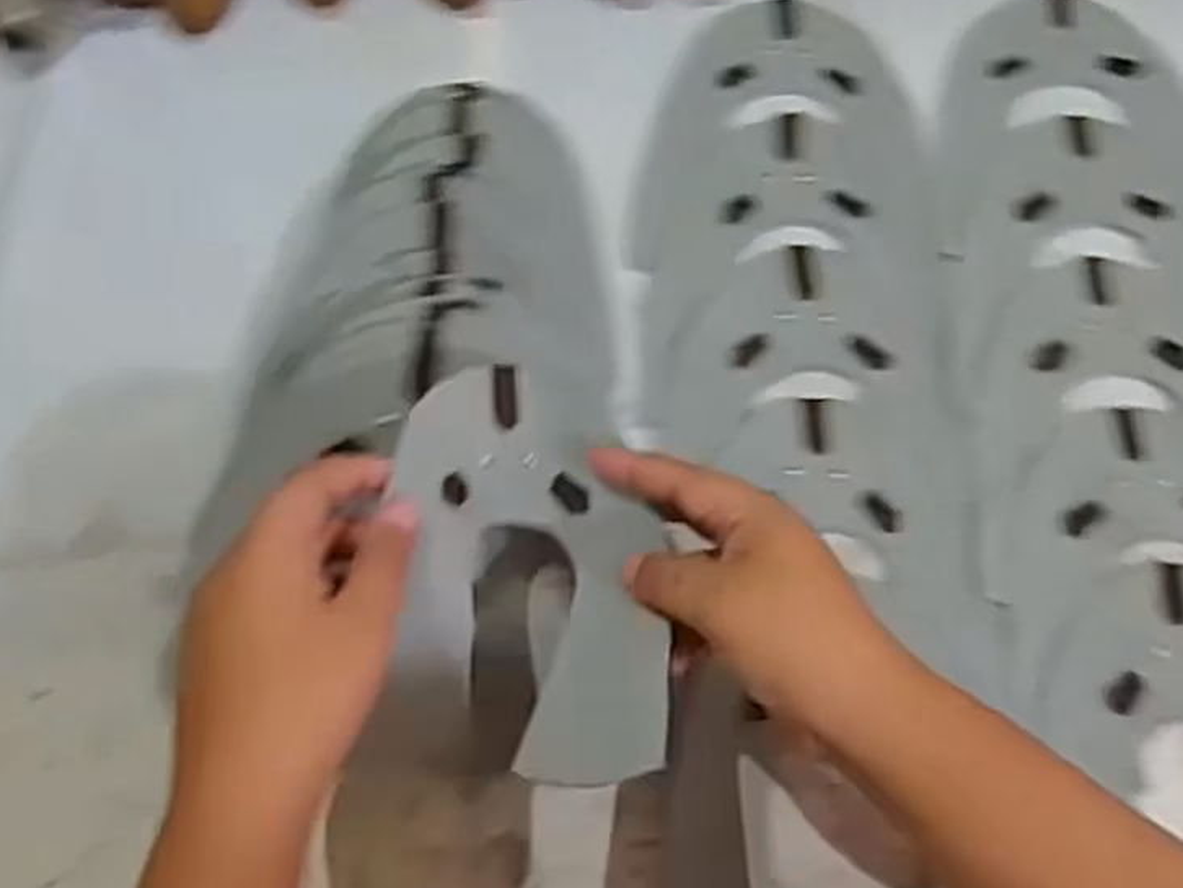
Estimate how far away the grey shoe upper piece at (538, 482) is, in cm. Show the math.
Edge pixels: (528, 371), (528, 778)
Real size ≈ 15.0 cm
Size in the image = 778 - 371 = 407 px
Focal length ≈ 1140 px
Distance from the camera = focal length · real size / size in the image = 1140 · 15.0 / 407 = 42.0 cm
